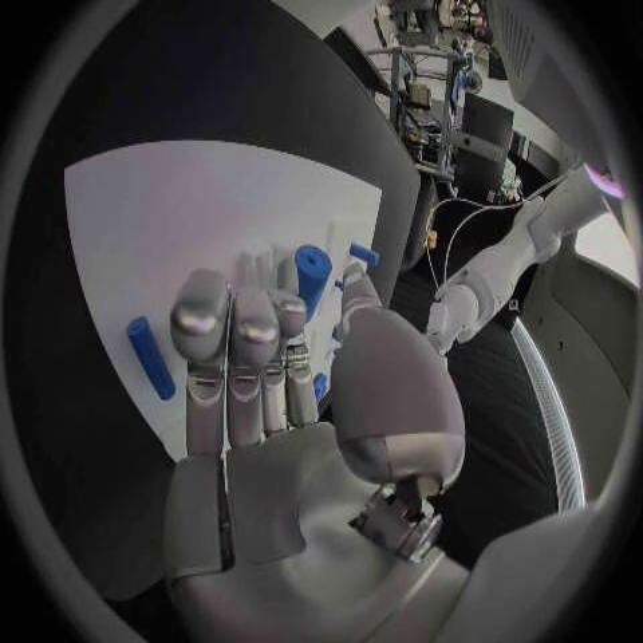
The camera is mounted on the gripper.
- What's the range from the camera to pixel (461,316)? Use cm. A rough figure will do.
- Close to 28 cm.
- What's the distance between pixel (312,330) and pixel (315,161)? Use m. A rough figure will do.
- Approximately 0.17 m.
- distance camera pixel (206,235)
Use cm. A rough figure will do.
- Looks like 10 cm.
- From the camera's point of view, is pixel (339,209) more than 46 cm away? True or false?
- False
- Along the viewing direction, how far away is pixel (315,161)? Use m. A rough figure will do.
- Pixel (315,161) sits about 0.15 m away.
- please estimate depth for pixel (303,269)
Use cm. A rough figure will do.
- Approximately 15 cm.
